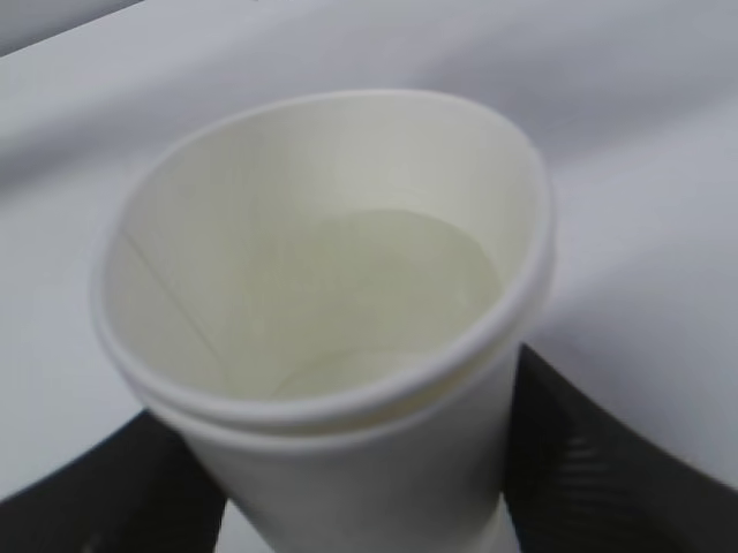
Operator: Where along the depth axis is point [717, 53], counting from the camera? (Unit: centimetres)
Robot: 28.2 centimetres
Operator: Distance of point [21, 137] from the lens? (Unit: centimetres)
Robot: 38.6 centimetres
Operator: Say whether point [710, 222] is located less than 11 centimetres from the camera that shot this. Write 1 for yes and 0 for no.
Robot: 0
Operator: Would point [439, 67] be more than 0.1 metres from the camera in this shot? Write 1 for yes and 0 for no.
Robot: 1
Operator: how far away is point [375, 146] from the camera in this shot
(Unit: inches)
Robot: 4.5 inches
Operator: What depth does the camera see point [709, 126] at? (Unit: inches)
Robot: 9.7 inches
